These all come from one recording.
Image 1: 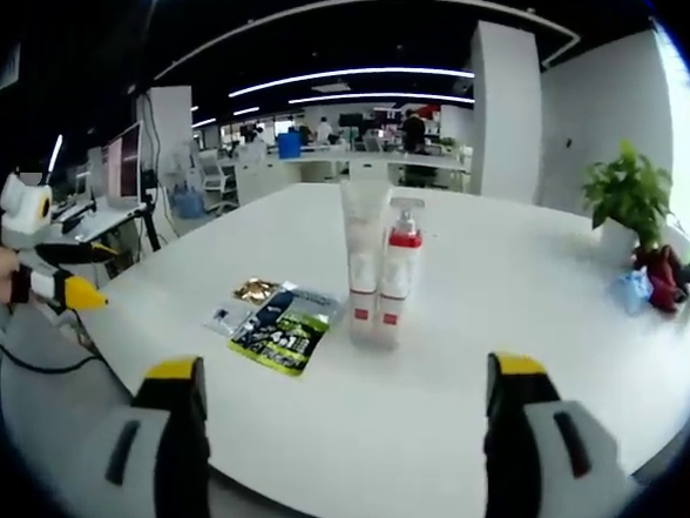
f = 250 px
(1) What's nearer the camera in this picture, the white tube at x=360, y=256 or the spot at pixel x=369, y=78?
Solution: the white tube at x=360, y=256
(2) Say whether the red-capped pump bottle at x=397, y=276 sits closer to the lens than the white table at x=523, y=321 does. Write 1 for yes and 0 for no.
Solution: 1
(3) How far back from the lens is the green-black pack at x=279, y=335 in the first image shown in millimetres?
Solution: 306 mm
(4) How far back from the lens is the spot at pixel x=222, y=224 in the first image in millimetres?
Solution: 712 mm
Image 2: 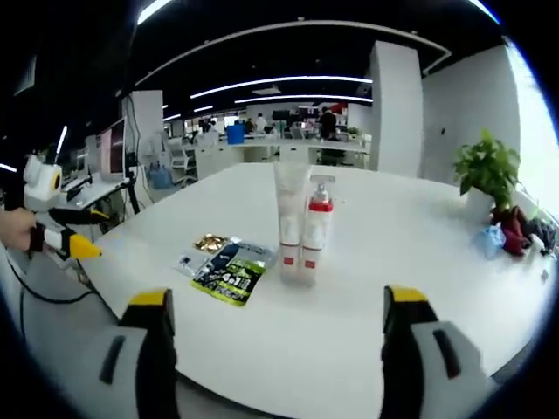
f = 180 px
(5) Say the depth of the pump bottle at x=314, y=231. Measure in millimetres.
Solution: 242 mm
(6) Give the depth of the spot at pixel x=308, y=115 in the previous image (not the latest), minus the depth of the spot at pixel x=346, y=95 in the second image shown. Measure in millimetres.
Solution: 757 mm
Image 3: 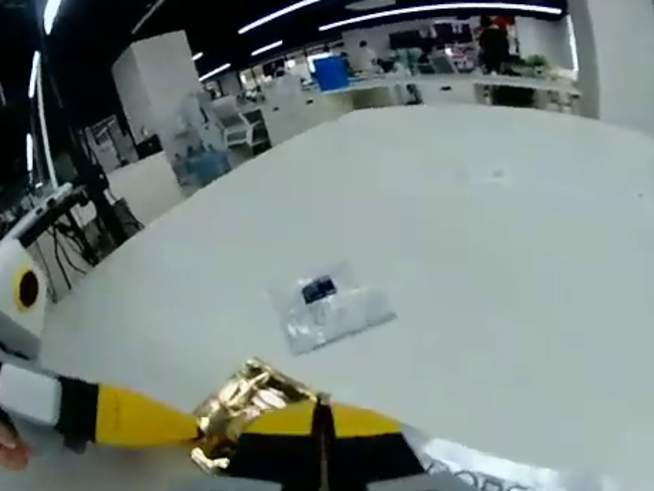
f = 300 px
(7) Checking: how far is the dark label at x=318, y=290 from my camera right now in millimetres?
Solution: 198 mm
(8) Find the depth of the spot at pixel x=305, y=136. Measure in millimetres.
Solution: 673 mm
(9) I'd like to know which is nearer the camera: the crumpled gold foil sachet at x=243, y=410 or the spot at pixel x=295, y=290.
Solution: the crumpled gold foil sachet at x=243, y=410
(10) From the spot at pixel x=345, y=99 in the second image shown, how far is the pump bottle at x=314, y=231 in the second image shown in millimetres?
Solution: 6093 mm
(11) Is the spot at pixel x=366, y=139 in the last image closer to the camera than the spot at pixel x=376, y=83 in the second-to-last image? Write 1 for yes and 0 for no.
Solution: 1
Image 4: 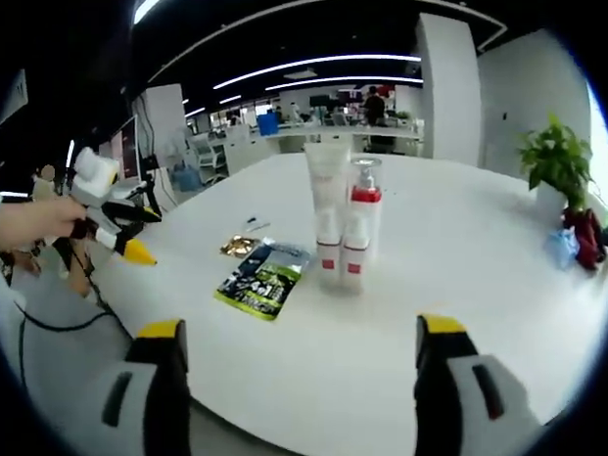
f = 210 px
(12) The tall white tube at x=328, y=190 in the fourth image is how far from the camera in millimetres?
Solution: 255 mm
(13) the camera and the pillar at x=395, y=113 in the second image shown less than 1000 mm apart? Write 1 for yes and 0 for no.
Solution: 0
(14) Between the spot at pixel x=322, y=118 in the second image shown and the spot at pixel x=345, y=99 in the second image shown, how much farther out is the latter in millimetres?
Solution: 1024 mm
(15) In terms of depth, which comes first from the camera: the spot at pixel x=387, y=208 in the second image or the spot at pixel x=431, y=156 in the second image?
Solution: the spot at pixel x=387, y=208 in the second image
